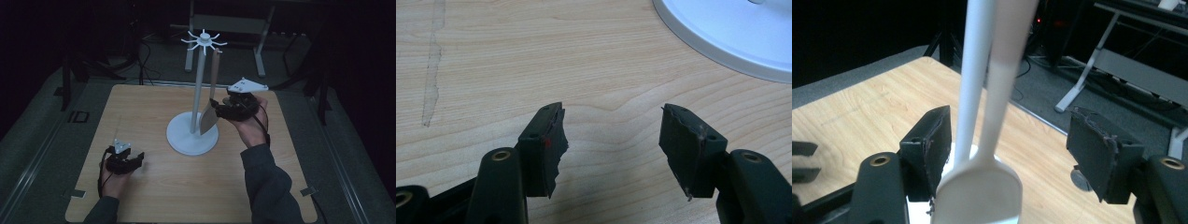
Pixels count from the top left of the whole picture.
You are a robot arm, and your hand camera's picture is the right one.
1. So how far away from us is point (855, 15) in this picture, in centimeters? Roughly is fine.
123
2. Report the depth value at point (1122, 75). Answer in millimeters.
1452
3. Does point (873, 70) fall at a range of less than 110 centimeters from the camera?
no
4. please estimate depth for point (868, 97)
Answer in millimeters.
481
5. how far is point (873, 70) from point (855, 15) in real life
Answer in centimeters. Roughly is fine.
39
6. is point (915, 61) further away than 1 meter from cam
no
